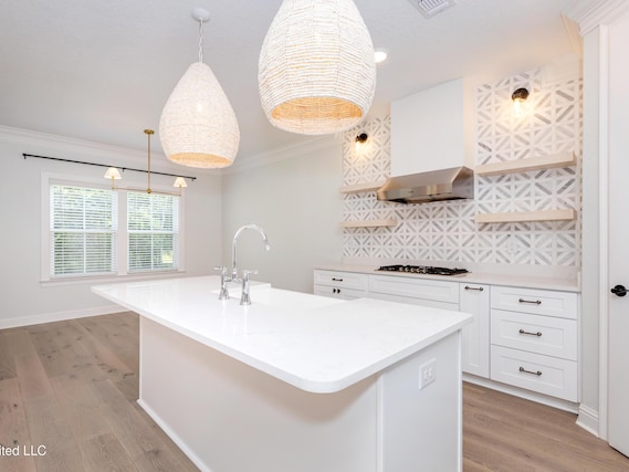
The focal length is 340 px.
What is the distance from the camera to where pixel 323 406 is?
1211 mm

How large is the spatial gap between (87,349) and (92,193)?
251 cm

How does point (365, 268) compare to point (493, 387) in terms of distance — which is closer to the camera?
point (493, 387)

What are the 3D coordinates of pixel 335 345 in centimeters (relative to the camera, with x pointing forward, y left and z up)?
(113, -7, -37)

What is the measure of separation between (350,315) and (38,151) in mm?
5159

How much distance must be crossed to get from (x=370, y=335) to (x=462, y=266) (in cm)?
248

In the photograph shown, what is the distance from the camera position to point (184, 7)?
2057mm

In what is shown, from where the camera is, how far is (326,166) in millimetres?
4625

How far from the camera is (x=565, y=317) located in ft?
7.65

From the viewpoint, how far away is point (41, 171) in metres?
4.49

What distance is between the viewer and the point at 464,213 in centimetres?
335

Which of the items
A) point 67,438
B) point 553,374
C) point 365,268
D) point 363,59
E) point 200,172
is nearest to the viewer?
point 363,59

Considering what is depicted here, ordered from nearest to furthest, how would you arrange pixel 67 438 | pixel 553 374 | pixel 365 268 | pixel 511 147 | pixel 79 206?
pixel 67 438 → pixel 553 374 → pixel 511 147 → pixel 365 268 → pixel 79 206

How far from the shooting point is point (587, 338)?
85.6 inches

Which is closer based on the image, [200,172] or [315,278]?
[315,278]

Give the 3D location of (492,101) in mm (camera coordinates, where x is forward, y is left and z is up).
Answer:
(3173, -1647, 1251)

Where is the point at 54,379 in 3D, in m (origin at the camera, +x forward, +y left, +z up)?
(2.80, 2.23, -1.23)

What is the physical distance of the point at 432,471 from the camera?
4.38ft

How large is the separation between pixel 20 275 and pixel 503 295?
5.63 meters

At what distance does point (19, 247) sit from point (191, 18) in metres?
4.11

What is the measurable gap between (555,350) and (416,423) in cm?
173

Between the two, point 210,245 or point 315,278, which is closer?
point 315,278

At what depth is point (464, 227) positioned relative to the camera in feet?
11.0
